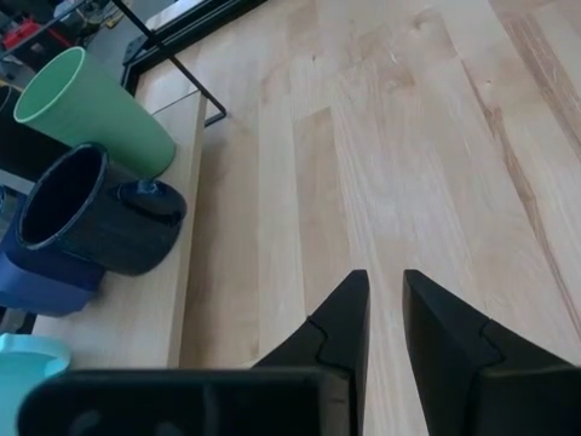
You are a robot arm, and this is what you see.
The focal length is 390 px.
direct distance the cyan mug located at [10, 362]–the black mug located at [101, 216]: 12.8cm
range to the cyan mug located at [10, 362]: 29.5cm
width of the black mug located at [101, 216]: 8.0cm
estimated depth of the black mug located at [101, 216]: 30.4cm
